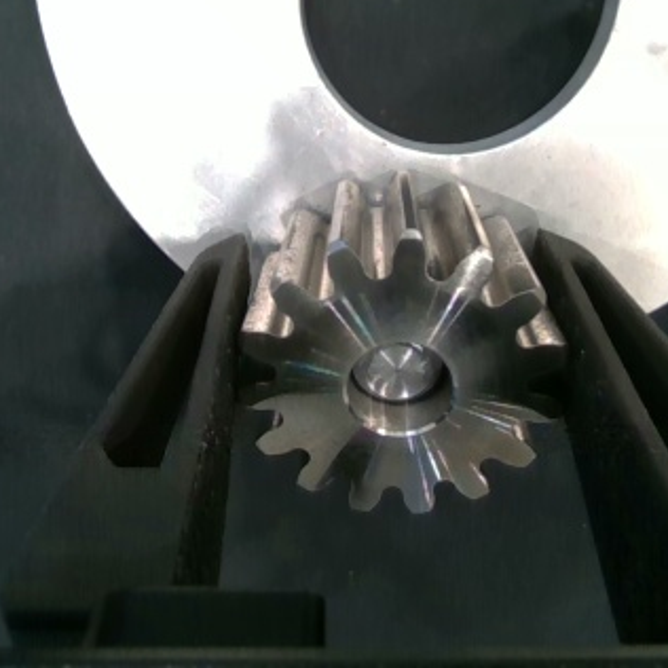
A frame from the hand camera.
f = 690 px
the small gear at pixel [402, 330] measured width (cm) = 4
the small gear at pixel [402, 330] z distance from camera (cm) = 10
the round plate at pixel [664, 159] depth value (cm) = 12
